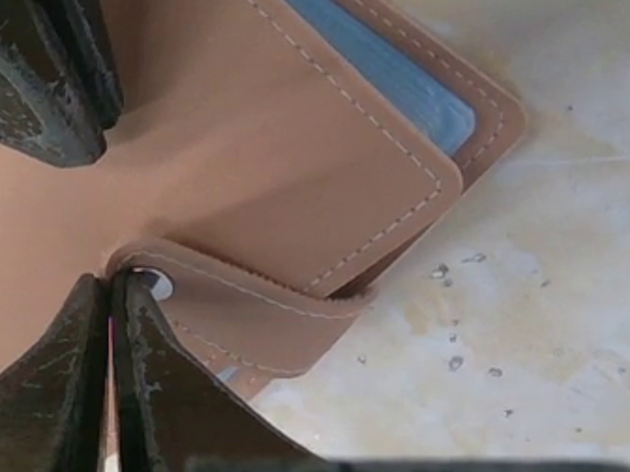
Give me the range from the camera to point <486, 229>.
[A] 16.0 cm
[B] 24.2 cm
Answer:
[A] 16.0 cm
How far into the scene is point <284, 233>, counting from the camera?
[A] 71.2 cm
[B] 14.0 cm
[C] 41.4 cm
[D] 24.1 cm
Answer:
[B] 14.0 cm
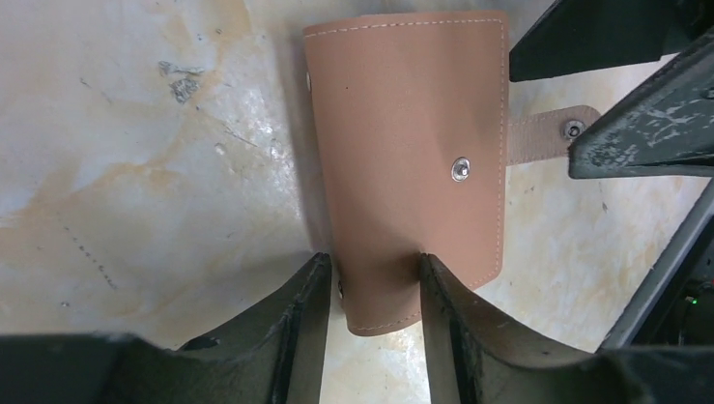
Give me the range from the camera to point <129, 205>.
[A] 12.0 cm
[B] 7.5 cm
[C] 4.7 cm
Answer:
[A] 12.0 cm
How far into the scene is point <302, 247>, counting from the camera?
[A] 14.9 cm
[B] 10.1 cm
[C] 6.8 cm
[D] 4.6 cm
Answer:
[A] 14.9 cm
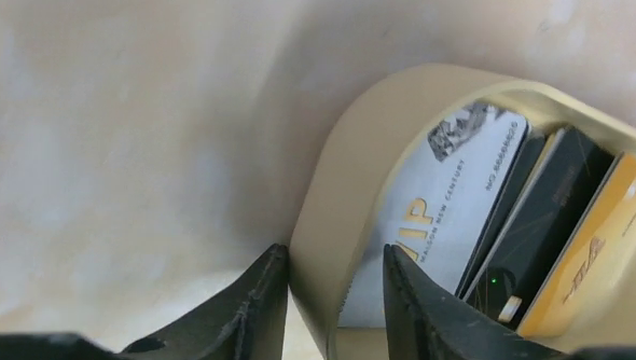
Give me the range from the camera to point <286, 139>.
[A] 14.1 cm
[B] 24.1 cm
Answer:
[A] 14.1 cm
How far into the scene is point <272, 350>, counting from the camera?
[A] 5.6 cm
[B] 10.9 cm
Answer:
[B] 10.9 cm
